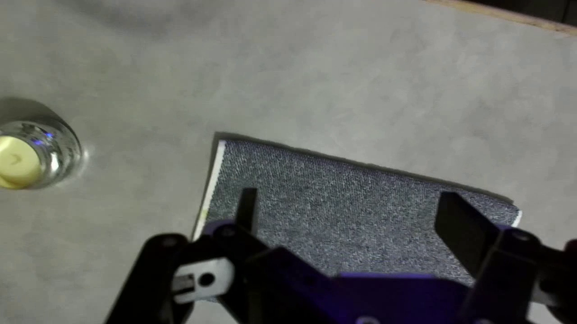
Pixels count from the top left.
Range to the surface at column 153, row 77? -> About 389 millimeters.
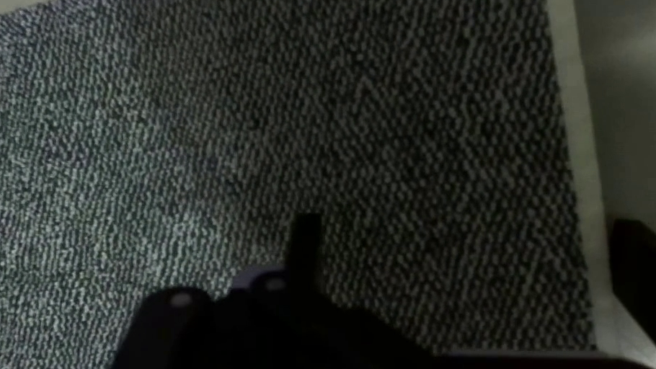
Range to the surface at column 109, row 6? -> About 199 millimeters.
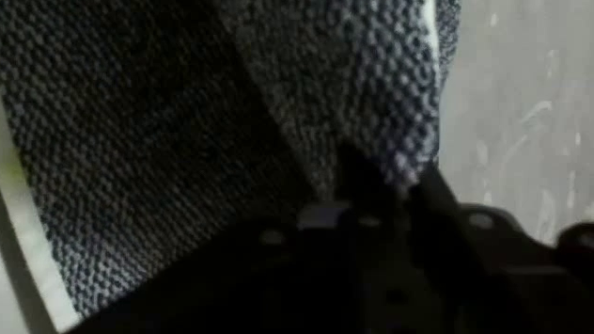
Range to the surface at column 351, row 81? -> About 151 millimeters.
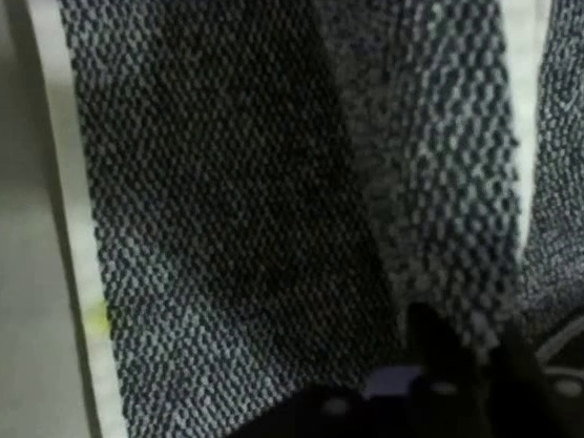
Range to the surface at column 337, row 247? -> About 269 millimeters.
